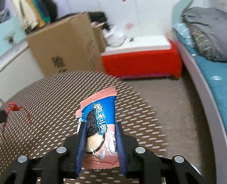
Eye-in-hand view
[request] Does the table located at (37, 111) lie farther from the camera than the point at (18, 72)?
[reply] no
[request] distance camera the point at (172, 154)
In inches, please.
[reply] approximately 29.8 in
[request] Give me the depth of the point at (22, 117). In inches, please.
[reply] approximately 11.4 in
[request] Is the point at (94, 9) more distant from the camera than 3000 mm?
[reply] no
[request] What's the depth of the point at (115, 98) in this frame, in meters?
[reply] approximately 0.140 m
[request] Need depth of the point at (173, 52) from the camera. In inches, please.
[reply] approximately 42.3 in
